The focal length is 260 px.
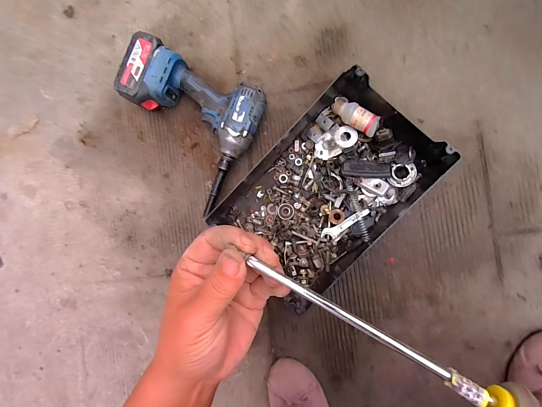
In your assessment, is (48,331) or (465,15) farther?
(48,331)

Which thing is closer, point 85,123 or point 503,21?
point 503,21

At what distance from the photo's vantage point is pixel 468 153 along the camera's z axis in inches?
17.49

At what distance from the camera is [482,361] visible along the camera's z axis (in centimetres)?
43.6

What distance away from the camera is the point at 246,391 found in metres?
0.49

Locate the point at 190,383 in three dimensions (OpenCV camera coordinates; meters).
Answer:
(-0.057, 0.127, 0.185)

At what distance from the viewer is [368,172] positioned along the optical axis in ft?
1.42

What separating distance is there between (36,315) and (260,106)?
0.63 m

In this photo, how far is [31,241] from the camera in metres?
0.54

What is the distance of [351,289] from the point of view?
0.47 meters

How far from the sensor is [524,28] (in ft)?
1.43

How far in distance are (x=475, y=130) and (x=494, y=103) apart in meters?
0.05

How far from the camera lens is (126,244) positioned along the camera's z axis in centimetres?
51.5

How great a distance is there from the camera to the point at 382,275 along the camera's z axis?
1.513 ft

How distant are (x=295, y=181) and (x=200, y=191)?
0.18 meters

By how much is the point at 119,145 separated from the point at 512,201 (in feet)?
2.36

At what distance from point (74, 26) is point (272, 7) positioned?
16.26 inches

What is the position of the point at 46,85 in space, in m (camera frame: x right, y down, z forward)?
(-0.469, -0.245, 0.545)

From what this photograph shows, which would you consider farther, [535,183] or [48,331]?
[48,331]

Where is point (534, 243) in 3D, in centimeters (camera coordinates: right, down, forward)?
(43.1, 6.6, 42.8)

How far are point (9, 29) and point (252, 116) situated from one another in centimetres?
57.4
